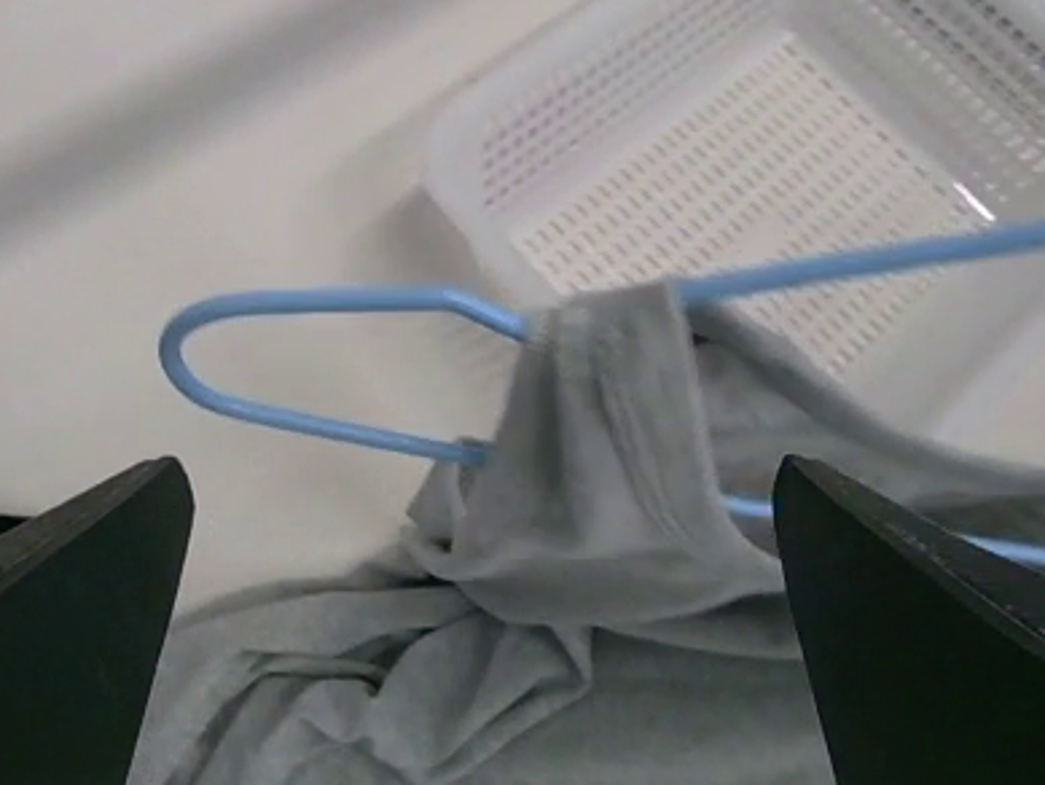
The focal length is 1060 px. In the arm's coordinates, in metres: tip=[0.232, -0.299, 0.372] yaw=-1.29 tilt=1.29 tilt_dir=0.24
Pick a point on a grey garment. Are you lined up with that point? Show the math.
Grey garment: pixel (565, 668)
Where the gripper would land if lowered straight down: (388, 700)
Gap right in the image ≈ 0.073 m
Gap up in the image ≈ 0.012 m
Image right, in the arm's axes = (cos(yaw), sin(yaw)) = (cos(-1.29), sin(-1.29)) = (0.277, -0.961)
Image up, in the arm's axes = (-sin(yaw), cos(yaw)) = (0.961, 0.277)
Move = gap right * image right + gap up * image up = 0.073 * (0.277, -0.961) + 0.012 * (0.961, 0.277) = (0.032, -0.067) m
Goal = tip + move = (0.232, -0.299) + (0.032, -0.067) = (0.264, -0.366) m
Length of the move = sqrt(0.032^2 + (-0.067)^2) = 0.074 m
Lined up (within 0.02 m)? 0.074 >= 0.02, so no
